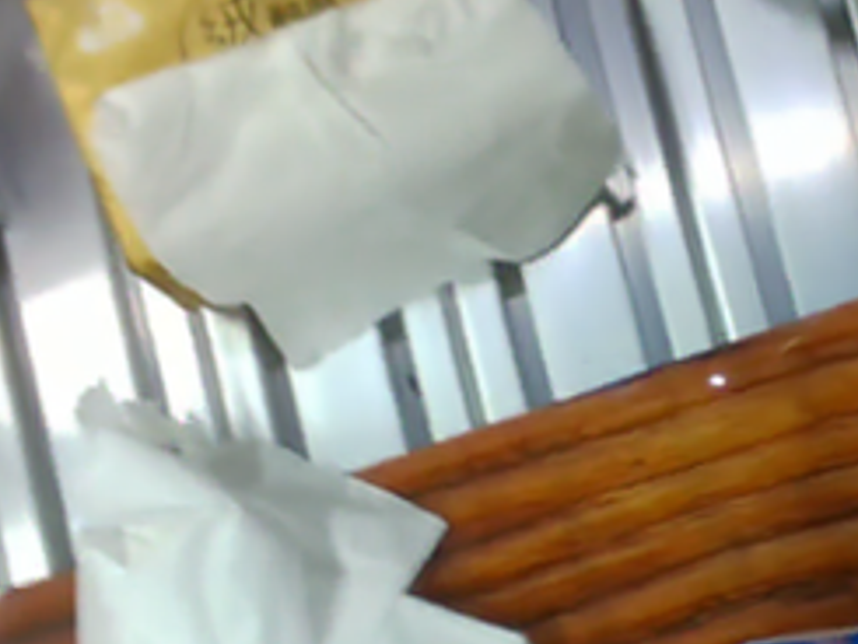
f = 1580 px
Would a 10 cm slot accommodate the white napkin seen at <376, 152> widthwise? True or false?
true
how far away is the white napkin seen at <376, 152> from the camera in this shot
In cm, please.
approx. 43.8 cm
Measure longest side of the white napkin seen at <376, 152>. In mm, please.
approx. 127 mm
